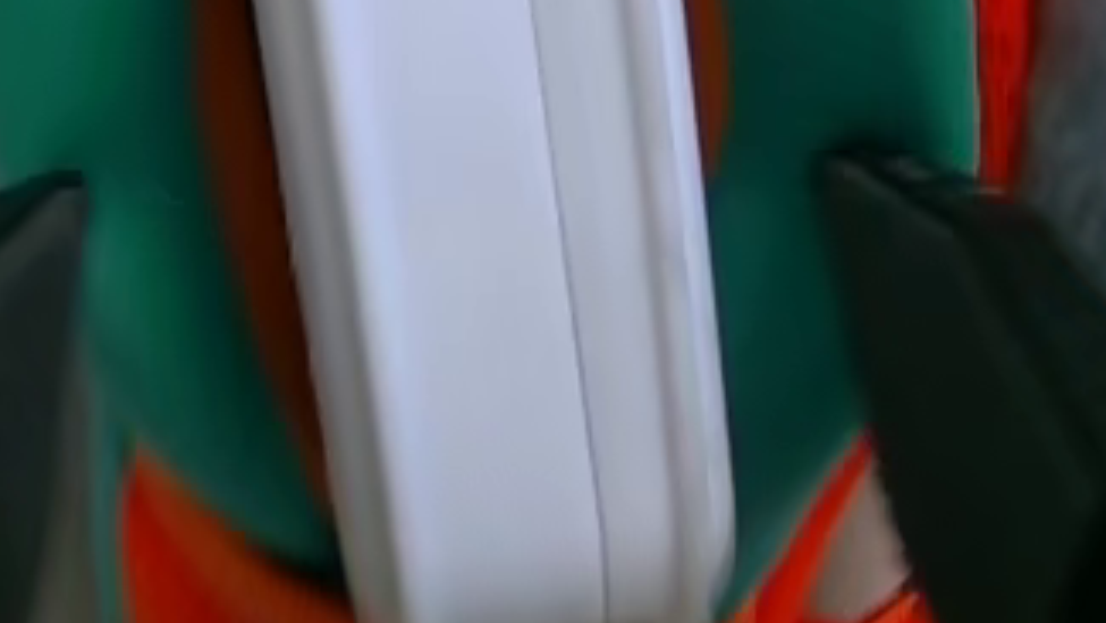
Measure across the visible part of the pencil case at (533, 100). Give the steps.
Real size ≈ 3.4 cm
Edges: (273, 139), (691, 77)
Apparent size = √((691 - 273)² + (139 - 77)²) = 423 px
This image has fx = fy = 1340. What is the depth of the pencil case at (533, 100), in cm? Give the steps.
Depth = focal length × real size / apparent size = 1340 × 3.4 / 423 = 10.8 cm
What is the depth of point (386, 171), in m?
0.106
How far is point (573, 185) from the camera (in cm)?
10.7
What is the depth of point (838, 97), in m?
0.114
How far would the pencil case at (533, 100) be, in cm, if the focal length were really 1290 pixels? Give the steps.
Depth = focal length × real size / apparent size = 1290 × 3.4 / 423 = 10.4 cm
